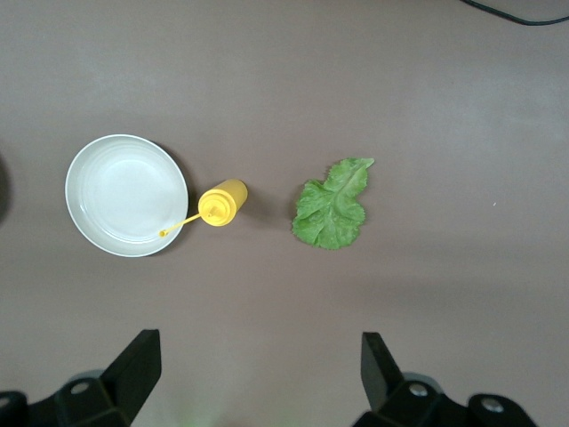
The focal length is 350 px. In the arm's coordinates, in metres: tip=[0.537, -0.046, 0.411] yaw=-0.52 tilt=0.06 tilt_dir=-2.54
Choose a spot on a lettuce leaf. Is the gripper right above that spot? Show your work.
Lettuce leaf: pixel (333, 205)
Where the gripper would land: (283, 209)
Error right in the picture ≈ 0.081 m
Error up in the picture ≈ 0.009 m
Picture right, in the arm's axes = (cos(yaw), sin(yaw)) = (cos(-0.52), sin(-0.52)) = (0.868, -0.497)
Picture up, in the arm's axes = (-sin(yaw), cos(yaw)) = (0.497, 0.868)
Move = error right · picture right + error up · picture up = 0.081 · (0.868, -0.497) + 0.009 · (0.497, 0.868) = (0.075, -0.032) m
New position = tip + move = (0.537, -0.046) + (0.075, -0.032) = (0.612, -0.078) m
Length of the move = √(0.075² + (-0.032)²) = 0.082 m
Lined up (within 0.02 m)? 0.082 ≥ 0.02, so no
